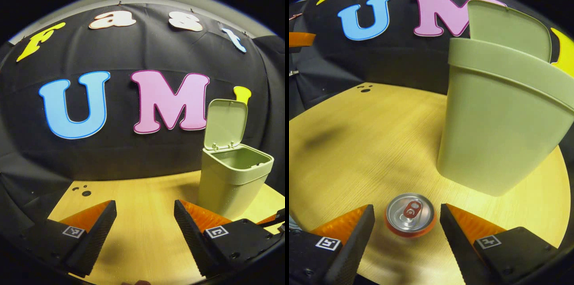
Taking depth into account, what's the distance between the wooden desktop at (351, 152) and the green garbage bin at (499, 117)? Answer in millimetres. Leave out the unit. 329
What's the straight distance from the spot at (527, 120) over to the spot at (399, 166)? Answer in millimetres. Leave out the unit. 264
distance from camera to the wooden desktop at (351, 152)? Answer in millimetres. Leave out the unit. 319
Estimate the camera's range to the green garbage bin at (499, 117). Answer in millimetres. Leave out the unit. 167
